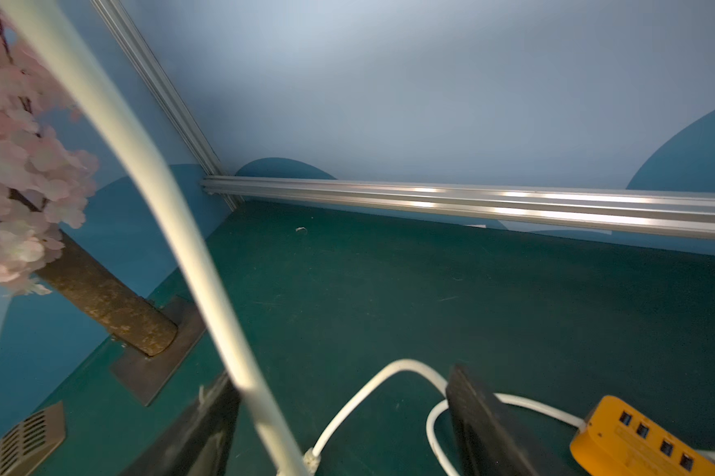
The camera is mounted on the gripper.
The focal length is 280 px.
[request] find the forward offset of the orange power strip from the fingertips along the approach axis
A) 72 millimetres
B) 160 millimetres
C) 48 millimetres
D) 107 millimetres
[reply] C
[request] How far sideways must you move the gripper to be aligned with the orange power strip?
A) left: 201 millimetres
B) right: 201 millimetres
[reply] B
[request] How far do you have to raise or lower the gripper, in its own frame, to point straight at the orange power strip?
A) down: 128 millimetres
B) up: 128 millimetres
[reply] A
